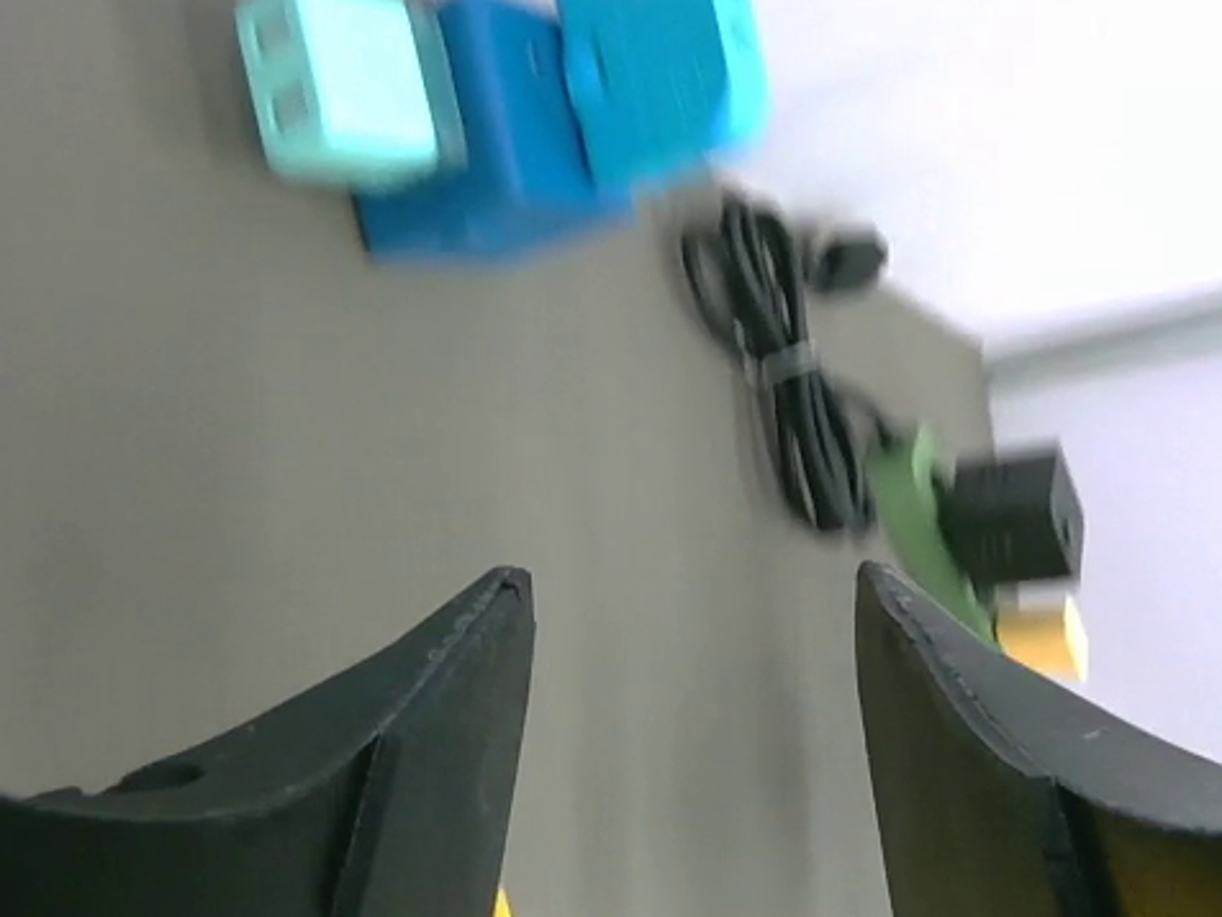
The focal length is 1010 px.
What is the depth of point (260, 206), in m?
0.26
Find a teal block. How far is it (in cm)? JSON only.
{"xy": [342, 52], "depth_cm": 22.8}
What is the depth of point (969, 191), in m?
0.52
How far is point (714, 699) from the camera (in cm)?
39.5
